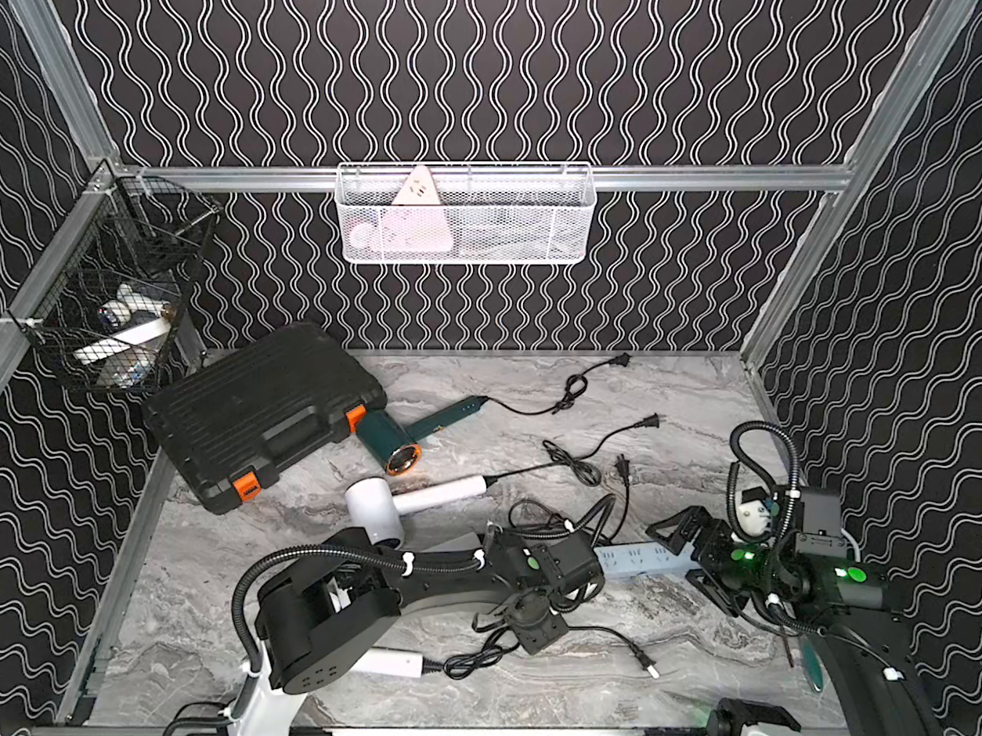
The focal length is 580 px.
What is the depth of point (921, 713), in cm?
45.4
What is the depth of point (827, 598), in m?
0.525
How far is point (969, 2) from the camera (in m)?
0.746
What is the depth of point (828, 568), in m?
0.545
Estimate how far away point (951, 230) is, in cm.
77.1
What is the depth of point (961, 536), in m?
0.749
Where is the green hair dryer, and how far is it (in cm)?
(397, 445), 99.3 cm
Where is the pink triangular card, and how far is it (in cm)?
(416, 221), 87.4 cm
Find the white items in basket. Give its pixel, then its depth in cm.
(136, 326), 77.5 cm
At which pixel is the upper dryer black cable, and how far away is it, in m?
(581, 466), 1.037 m
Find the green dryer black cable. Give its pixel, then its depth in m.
(576, 384), 1.174 m
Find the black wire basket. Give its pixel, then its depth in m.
(104, 311), 0.854 m
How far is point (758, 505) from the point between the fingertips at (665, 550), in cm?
13.3
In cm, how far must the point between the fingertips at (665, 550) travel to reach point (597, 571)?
14.2
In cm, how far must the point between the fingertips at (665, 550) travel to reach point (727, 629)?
19.7
